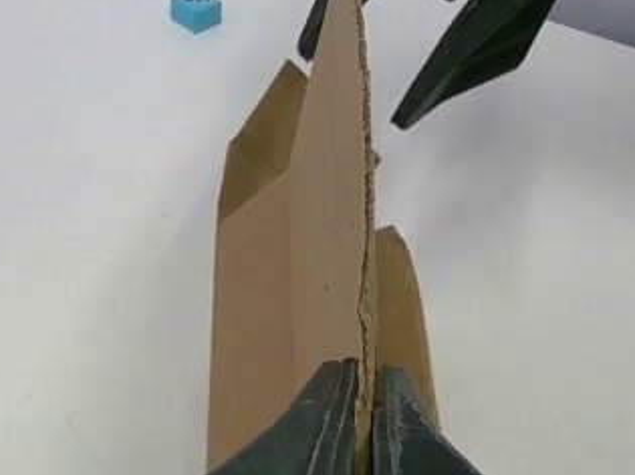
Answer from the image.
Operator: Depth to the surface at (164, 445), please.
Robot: about 39.1 centimetres
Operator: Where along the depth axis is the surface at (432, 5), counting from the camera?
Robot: about 73.2 centimetres
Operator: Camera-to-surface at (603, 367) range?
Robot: about 45.8 centimetres
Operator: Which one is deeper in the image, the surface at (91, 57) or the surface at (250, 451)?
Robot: the surface at (91, 57)
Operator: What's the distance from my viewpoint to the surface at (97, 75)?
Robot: about 59.2 centimetres
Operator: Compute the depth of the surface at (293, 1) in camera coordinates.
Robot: about 70.2 centimetres
